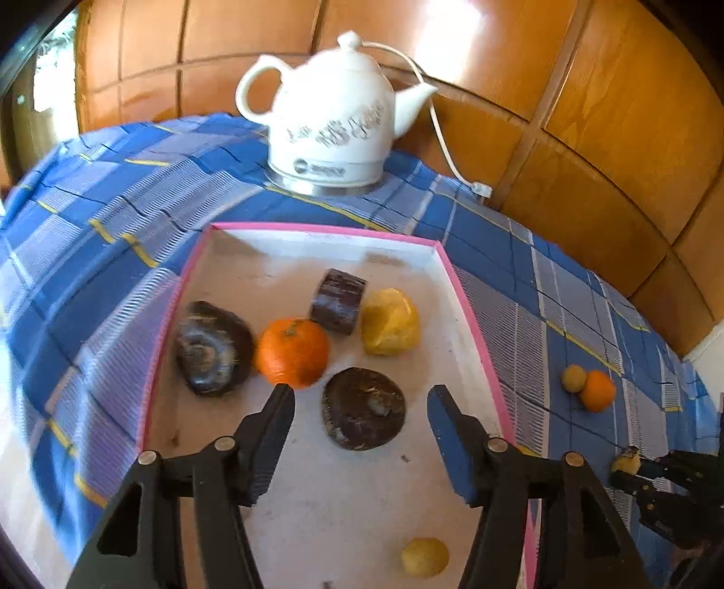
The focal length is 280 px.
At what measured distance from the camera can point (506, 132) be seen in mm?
319

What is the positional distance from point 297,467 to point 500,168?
1.569 feet

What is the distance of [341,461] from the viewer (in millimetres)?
133

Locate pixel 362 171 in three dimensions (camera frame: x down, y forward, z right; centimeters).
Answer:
(-16.4, 28.5, 0.4)

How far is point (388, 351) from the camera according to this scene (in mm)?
169

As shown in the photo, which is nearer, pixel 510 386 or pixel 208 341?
pixel 208 341

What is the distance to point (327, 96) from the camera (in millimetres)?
211

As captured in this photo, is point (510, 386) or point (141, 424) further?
point (510, 386)

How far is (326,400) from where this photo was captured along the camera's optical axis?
0.430 feet

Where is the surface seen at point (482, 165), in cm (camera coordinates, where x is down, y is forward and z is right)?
(-24.8, 37.6, 20.1)

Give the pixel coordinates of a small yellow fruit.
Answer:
[424,557]

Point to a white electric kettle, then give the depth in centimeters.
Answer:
(331, 118), 22.4 centimeters

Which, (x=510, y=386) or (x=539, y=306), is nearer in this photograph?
(x=510, y=386)

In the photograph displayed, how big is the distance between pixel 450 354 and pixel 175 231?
260 mm

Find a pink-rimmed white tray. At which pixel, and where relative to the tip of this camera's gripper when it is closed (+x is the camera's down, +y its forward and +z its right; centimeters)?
[466,311], offset (-3.8, 5.3, 7.4)

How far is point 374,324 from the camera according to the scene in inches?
6.74

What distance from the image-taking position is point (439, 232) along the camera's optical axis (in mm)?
290

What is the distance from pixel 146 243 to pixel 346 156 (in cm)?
21.6

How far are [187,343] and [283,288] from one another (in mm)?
85

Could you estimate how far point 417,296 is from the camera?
0.715 feet
